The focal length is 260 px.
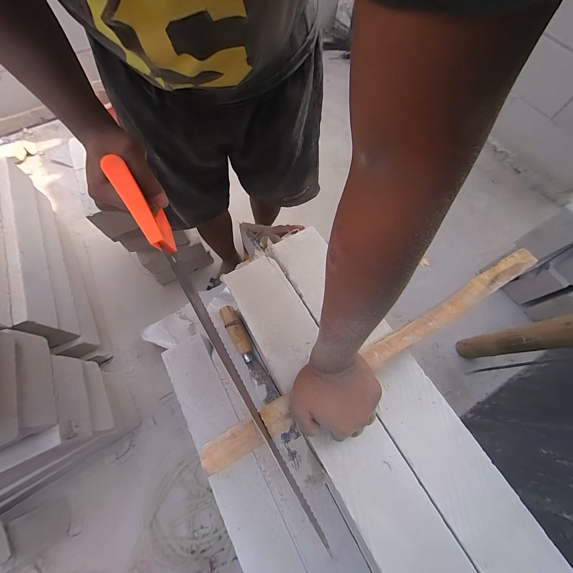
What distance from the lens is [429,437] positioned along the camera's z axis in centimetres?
35.3

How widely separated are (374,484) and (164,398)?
0.817 m

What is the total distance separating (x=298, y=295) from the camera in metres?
0.443

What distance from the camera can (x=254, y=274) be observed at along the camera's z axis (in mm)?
463

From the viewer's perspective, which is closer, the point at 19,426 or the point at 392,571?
the point at 392,571

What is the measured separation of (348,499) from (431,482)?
110mm

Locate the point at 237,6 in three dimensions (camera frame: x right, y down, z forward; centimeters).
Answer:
(-3.5, -20.0, 18.3)

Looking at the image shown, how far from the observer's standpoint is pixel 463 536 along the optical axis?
1.011ft

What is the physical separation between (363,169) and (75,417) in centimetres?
77.7

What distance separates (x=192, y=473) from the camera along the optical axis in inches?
32.77

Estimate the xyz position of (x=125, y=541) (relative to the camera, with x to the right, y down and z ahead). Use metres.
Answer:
(-0.479, 0.755, 0.759)

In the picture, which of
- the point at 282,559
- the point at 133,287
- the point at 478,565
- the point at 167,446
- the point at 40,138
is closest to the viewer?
the point at 478,565

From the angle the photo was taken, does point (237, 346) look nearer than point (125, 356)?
Yes

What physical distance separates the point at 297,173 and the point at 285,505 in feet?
2.319

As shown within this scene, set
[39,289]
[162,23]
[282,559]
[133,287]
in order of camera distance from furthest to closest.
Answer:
[133,287]
[39,289]
[282,559]
[162,23]

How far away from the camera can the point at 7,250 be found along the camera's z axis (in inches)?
26.64

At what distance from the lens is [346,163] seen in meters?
1.397

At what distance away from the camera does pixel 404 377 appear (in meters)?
0.385

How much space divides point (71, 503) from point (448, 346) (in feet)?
4.534

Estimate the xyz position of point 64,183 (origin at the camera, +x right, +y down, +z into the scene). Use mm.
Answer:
(-1132, -522, 1303)

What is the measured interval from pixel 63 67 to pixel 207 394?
55.7 cm

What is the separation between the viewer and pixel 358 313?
0.763 ft

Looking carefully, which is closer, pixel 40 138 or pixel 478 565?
pixel 478 565
